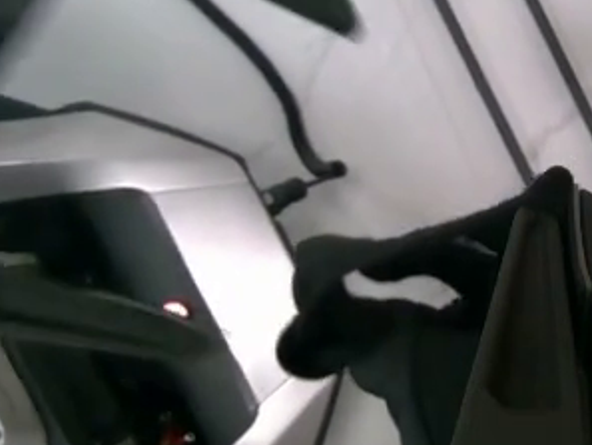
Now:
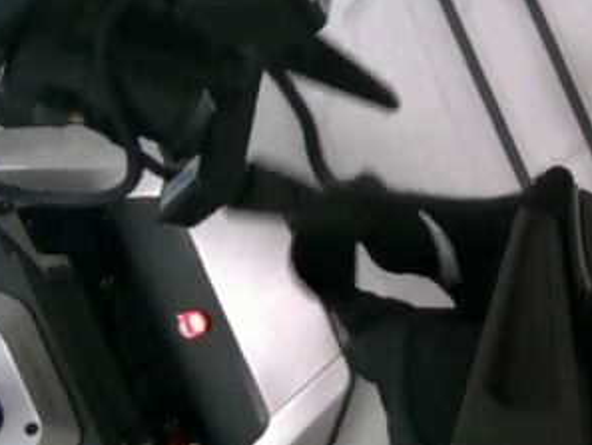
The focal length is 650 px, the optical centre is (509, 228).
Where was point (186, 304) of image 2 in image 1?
[166, 295]
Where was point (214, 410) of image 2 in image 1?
[202, 400]
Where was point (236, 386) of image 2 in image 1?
[222, 375]
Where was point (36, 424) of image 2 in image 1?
out of view
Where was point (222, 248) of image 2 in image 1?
[199, 237]
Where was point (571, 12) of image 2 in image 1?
out of view
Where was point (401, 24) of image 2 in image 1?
out of view
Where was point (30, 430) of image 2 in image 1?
out of view
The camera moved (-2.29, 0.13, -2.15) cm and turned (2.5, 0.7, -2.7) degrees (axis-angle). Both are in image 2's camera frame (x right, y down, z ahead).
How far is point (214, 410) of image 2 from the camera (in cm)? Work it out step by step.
Match in image 1: (202, 400)
Lens distortion: small
Corrected for the turn = (202, 400) rotated by (-2.5, -0.7, 2.7) degrees = (180, 417)
Shift in x = 180 − 214 = -34 px
Pixels from centre = 180 − 509 = -329 px
Depth = (focal length × move right − pixels from centre × move ahead) ÷ shift = (650 × (-2.29) − (-329) × (-2.15)) ÷ (-34) = (-1488.5 − 707.35) ÷ (-34) = -2195.85 ÷ (-34) = 64.6 cm
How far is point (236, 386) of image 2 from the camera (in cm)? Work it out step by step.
Match in image 1: (222, 375)
Lens distortion: small
Corrected for the turn = (222, 375) rotated by (-2.5, -0.7, 2.7) degrees = (202, 392)
Shift in x = 202 − 236 = -34 px
Pixels from centre = 202 − 509 = -307 px
Depth = (focal length × move right − pixels from centre × move ahead) ÷ shift = (650 × (-2.29) − (-307) × (-2.15)) ÷ (-34) = (-1488.5 − 660.05) ÷ (-34) = -2148.55 ÷ (-34) = 63.2 cm
